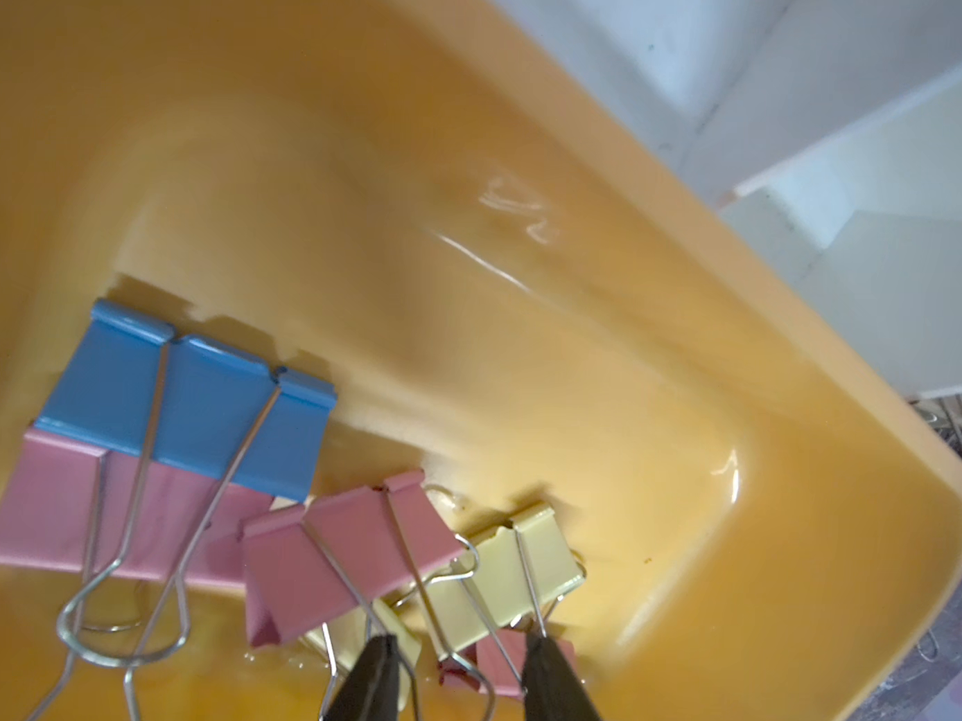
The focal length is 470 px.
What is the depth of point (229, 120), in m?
0.088
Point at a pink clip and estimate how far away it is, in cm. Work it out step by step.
Pixel: (299, 593)
Edges: (247, 592), (430, 503)
Apparent size = sqrt((430 - 247)^2 + (592 - 503)^2) = 203 px
Physical size ≈ 4.7 cm
Depth = focal length * physical size / apparent size = 470 * 4.7 / 203 = 10.9 cm
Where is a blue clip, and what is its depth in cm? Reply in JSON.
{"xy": [221, 379], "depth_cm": 10.2}
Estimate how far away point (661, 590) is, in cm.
19.4
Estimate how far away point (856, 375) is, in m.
0.082
